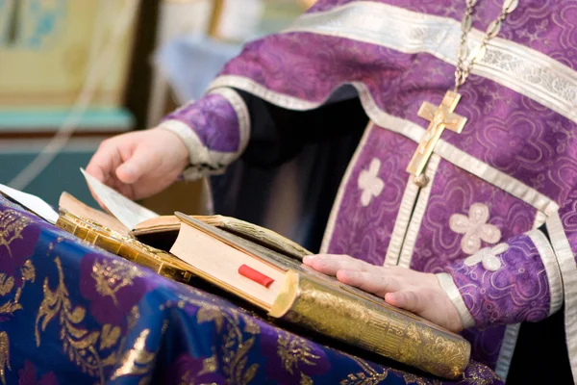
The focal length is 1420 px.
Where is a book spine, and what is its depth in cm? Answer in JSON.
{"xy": [377, 329], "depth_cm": 143.5}
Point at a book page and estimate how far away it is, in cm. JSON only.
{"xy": [119, 203], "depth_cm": 173.4}
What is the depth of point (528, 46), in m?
1.812
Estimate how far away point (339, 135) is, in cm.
210.7
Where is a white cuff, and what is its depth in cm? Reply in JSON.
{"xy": [456, 298], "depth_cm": 163.0}
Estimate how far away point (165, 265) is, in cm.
145.8
